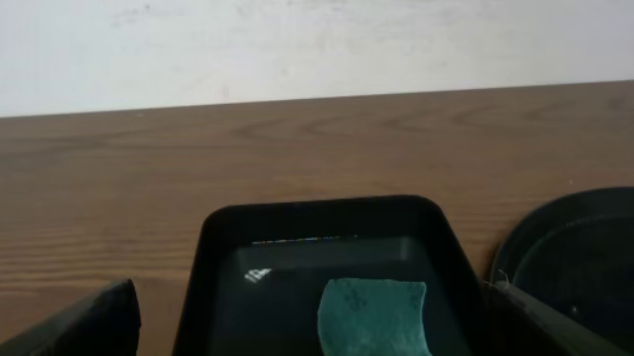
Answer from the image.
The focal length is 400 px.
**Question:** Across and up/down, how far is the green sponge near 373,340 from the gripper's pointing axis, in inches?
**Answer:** right by 1.5 / down by 5.1

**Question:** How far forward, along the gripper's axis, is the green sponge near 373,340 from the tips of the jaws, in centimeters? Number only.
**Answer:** 9.6

